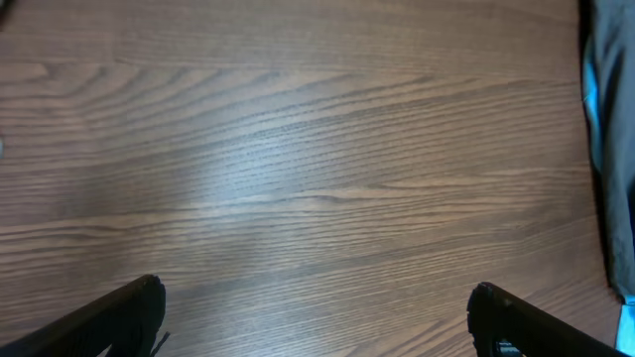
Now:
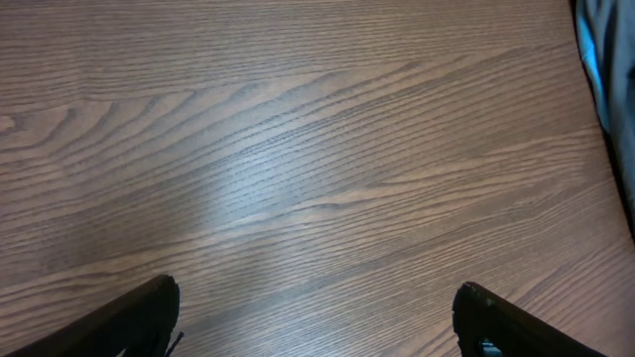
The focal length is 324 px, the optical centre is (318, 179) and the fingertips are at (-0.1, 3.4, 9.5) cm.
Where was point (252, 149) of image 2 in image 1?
[265, 134]
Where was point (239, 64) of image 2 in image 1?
[266, 52]
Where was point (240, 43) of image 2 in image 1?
[270, 32]
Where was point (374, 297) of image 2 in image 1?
[358, 291]
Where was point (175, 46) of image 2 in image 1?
[208, 25]
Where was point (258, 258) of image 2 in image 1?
[256, 237]
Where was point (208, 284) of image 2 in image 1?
[205, 254]
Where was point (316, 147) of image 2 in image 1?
[325, 141]
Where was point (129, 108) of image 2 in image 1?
[157, 76]
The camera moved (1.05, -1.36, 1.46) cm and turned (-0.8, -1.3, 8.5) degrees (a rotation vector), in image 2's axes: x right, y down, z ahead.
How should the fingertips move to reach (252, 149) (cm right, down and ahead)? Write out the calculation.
Match in image 1: (265, 134)
Lens distortion: small
Corrected for the turn = (265, 134) rotated by (0.8, 1.3, -8.5) degrees = (266, 137)
Parallax in x = 266 - 252 = 14 px
Pixels from centre = 266 - 318 = -52 px
Depth = (focal length * move right - pixels from centre * move ahead) / parallax = (324 * 1.05 - (-52) * 1.46) / 14 = (340.2 - (-75.92)) / 14 = 416.12 / 14 = 29.7 cm
Right of the camera = (x - centre x) * depth / focal length = (252 - 318) * 29.7 / 324 = -6.0 cm
Down from the camera = (y - centre y) * depth / focal length = (149 - 179) * 29.7 / 324 = -2.8 cm
From the fingertips = (right, down, depth) - fingertips = (-6.0, -2.8, 29.7) - (-0.1, 3.4, 9.5) = (-5.9, -6.2, 20.2) cm
Would closing now pinch that exact spot? no
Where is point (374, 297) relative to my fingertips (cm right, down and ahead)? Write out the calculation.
Match in image 1: (358, 291)
Lens distortion: small
Corrected for the turn = (358, 291) rotated by (0.8, 1.3, -8.5) degrees = (381, 279)
Parallax in y = 279 - 297 = -18 px
Pixels from centre = 279 - 179 = 100 px
Depth = (focal length * move down - pixels from centre * move ahead) / parallax = (324 * (-1.36) - 100 * 1.46) / (-18) = (-440.64 - 146) / (-18) = -586.64 / (-18) = 32.6 cm
Right of the camera = (x - centre x) * depth / focal length = (374 - 318) * 32.6 / 324 = 5.6 cm
Down from the camera = (y - centre y) * depth / focal length = (297 - 179) * 32.6 / 324 = 11.9 cm
From the fingertips = (right, down, depth) - fingertips = (5.6, 11.9, 32.6) - (-0.1, 3.4, 9.5) = (5.7, 8.5, 23.1) cm
Would closing now pinch that exact spot? no
